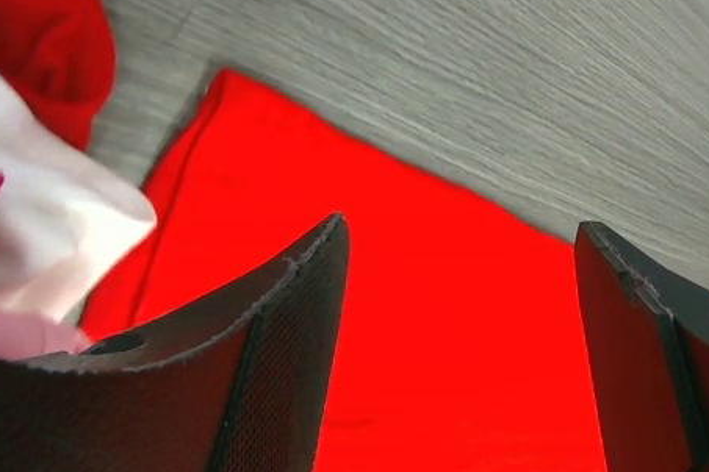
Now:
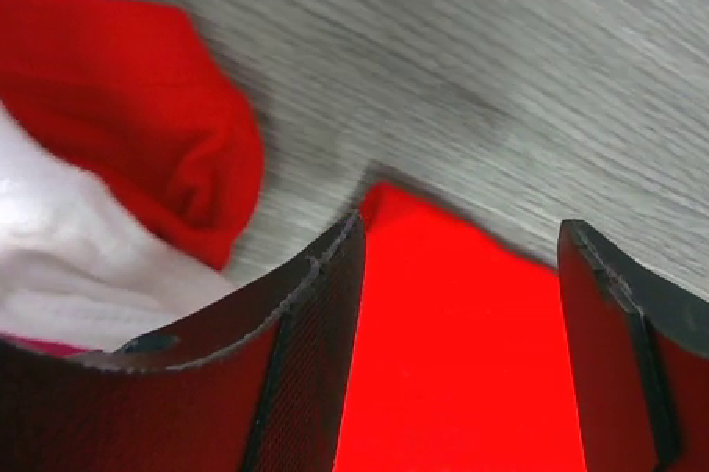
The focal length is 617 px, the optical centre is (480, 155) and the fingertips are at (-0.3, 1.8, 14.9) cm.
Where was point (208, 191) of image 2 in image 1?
[66, 74]
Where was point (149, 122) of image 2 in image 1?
[7, 6]
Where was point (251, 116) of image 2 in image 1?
[102, 10]
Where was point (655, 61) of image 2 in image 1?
out of view
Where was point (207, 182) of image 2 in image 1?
[64, 65]
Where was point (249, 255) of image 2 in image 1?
[108, 146]
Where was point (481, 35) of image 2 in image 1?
out of view
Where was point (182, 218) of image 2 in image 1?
[43, 95]
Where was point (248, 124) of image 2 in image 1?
[100, 12]
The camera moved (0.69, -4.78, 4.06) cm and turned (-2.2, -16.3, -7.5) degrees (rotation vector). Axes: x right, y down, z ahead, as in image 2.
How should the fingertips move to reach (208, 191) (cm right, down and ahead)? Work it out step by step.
In image 1: (66, 74)
Lens distortion: small
Without the rotation = (66, 74) rotated by (2.2, 16.3, 7.5) degrees = (296, 25)
Parallax in y = 25 − 191 = -166 px
Pixels from centre = 25 − 155 = -130 px
Depth = (focal length × move down − pixels from centre × move ahead) / parallax = (617 × (-4.78) − (-130) × 4.06) / (-166) = (-2949.26 − (-527.8)) / (-166) = -2421.46 / (-166) = 14.6 cm
Right of the camera = (x − centre x) × depth / focal length = (208 − 480) × 14.6 / 617 = -6.4 cm
Down from the camera = (y − centre y) × depth / focal length = (191 − 155) × 14.6 / 617 = 0.9 cm
Offset = (right, down, depth) − fingertips = (-6.4, 0.9, 14.6) − (-0.3, 1.8, 14.9) = (-6.1, -0.9, -0.3) cm
Between the fingers? no
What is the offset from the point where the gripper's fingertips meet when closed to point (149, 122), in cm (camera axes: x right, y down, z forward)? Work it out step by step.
In image 1: (7, 6)
Lens distortion: small
Without the rotation = (7, 6) rotated by (2.2, 16.3, 7.5) degrees = (258, -38)
Parallax in y = -38 − 122 = -160 px
Pixels from centre = -38 − 155 = -193 px
Depth = (focal length × move down − pixels from centre × move ahead) / parallax = (617 × (-4.78) − (-193) × 4.06) / (-160) = (-2949.26 − (-783.58)) / (-160) = -2165.68 / (-160) = 13.5 cm
Right of the camera = (x − centre x) × depth / focal length = (149 − 480) × 13.5 / 617 = -7.2 cm
Down from the camera = (y − centre y) × depth / focal length = (122 − 155) × 13.5 / 617 = -0.7 cm
Offset = (right, down, depth) − fingertips = (-7.2, -0.7, 13.5) − (-0.3, 1.8, 14.9) = (-6.9, -2.5, -1.4) cm
Between the fingers? no
